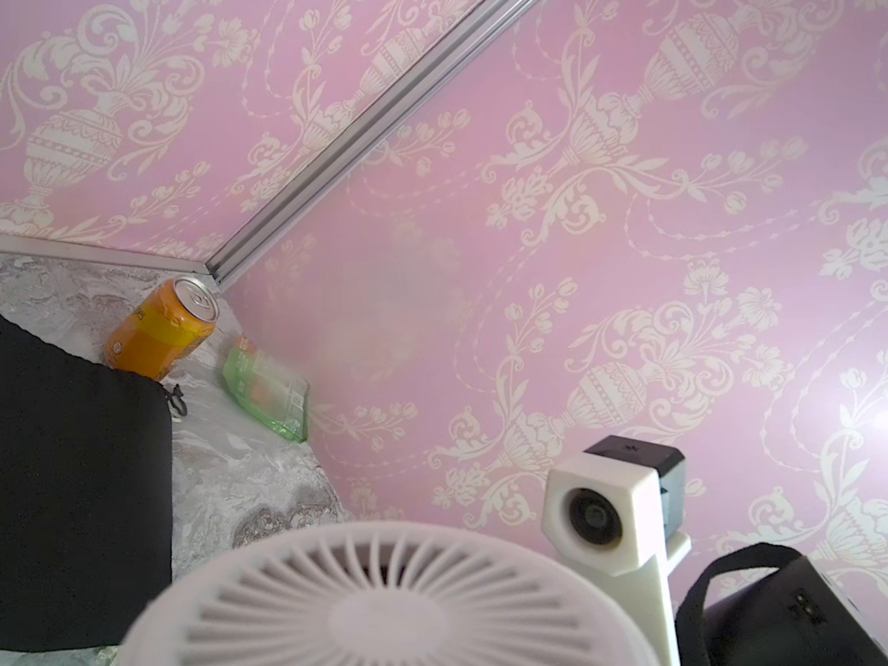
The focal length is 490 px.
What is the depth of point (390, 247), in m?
0.737
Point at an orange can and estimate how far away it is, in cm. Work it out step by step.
Location: (169, 324)
Edges: (120, 369), (207, 288)
Size in pixels = sqrt((207 - 120)^2 + (369 - 288)^2) = 119 px
Real size: about 11.6 cm
Distance from the camera = focal length * real size / size in pixels = 490 * 11.6 / 119 = 47.8 cm
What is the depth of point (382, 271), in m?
0.746
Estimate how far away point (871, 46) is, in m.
0.531
